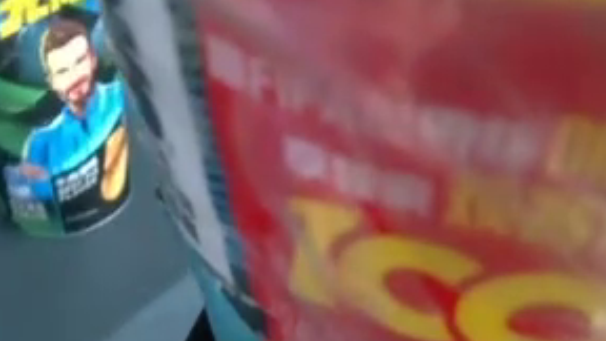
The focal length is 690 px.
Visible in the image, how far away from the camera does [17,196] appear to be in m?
0.337

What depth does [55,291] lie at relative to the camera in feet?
1.129

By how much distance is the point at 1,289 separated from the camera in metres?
0.343

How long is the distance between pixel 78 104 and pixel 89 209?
0.196 feet

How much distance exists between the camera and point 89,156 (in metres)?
0.334

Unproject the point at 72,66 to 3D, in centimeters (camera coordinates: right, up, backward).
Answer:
(-9.6, 4.4, -30.7)

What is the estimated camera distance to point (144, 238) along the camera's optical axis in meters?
0.374

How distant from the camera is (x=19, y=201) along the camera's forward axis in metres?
0.339

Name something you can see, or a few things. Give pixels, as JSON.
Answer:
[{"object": "held can", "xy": [514, 226]}]

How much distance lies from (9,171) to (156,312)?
0.300 feet

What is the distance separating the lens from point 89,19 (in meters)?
0.305

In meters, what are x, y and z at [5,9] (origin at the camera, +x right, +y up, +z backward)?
(-0.110, 0.060, -0.274)

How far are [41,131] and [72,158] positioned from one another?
0.022 m

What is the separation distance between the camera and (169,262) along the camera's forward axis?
36.4cm
